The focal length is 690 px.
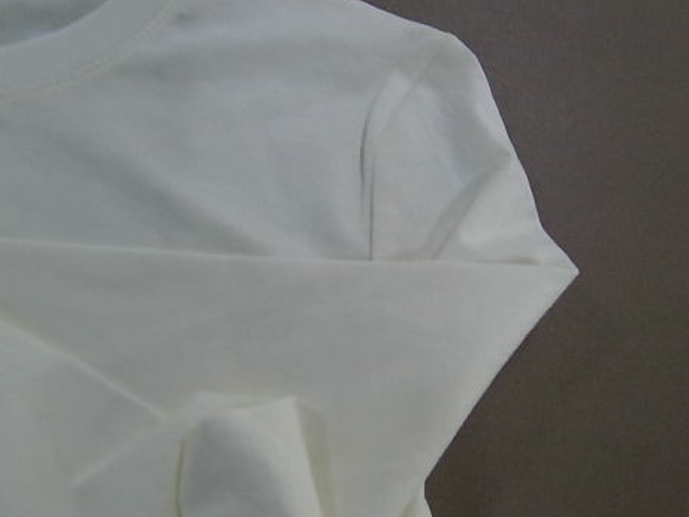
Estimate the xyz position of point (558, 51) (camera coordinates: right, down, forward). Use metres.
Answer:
(0.092, -0.089, 0.305)

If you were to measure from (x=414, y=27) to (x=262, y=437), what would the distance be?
0.603ft

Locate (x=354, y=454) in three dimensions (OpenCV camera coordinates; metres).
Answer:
(0.004, 0.069, 0.241)

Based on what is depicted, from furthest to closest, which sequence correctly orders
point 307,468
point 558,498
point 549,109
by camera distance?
point 549,109, point 558,498, point 307,468

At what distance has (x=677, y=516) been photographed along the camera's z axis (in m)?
0.252

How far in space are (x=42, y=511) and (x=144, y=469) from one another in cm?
3.6

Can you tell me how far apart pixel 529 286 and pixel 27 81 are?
0.210 m

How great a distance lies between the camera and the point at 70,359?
243 millimetres

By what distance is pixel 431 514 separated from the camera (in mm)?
242

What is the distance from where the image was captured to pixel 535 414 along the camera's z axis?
0.257 meters

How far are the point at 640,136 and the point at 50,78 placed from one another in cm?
24.4

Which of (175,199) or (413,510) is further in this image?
(175,199)

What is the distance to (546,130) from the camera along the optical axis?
0.293 m

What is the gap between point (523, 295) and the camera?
0.248m

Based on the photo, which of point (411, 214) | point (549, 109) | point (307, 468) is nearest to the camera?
point (307, 468)

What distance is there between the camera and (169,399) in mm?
243

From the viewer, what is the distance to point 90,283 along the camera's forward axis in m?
0.252

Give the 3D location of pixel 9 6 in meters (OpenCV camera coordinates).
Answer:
(-0.137, -0.103, 0.281)

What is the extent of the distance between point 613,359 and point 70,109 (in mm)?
232

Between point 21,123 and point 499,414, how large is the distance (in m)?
0.214

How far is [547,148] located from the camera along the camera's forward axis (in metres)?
0.290

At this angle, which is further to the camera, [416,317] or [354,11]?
[354,11]

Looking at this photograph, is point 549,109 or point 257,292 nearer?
point 257,292
